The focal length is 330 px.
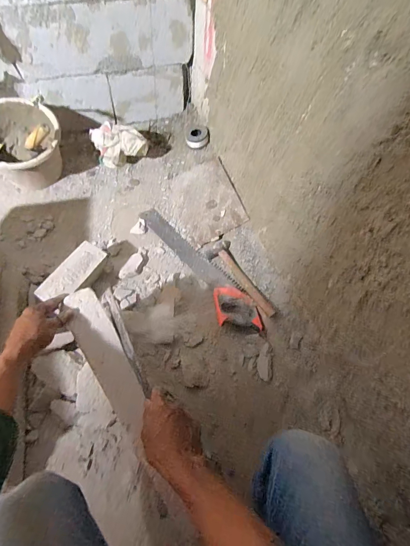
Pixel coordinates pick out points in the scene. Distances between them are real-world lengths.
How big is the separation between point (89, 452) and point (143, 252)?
1.826ft

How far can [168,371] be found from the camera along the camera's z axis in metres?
0.863

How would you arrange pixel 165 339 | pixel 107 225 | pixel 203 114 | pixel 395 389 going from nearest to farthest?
pixel 395 389
pixel 165 339
pixel 107 225
pixel 203 114

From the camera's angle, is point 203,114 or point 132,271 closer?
point 132,271

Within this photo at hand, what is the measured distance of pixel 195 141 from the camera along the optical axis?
1.239 m

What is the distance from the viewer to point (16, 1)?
93.5 centimetres

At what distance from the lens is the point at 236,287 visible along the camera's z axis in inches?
38.60

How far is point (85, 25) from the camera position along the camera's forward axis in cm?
103.0

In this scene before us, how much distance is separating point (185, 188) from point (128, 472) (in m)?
0.875

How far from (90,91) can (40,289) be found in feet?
2.555

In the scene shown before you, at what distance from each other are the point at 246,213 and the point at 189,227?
0.640ft

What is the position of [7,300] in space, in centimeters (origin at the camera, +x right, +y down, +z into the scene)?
(-49.2, 6.8, 82.5)

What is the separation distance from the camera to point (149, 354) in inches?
33.95

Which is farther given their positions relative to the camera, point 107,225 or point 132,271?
point 107,225

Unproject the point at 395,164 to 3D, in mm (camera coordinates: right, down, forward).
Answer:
(271, -154, 470)

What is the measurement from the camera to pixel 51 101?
45.53 inches

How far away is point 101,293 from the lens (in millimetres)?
947

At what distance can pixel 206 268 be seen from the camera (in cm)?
102.7

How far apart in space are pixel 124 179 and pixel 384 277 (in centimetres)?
95.6

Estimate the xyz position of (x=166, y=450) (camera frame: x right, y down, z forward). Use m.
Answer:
(-0.055, 0.256, 0.479)

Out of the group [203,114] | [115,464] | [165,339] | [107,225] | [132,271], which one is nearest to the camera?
[115,464]

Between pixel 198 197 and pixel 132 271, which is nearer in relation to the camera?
pixel 132 271

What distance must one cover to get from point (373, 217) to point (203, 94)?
921 mm
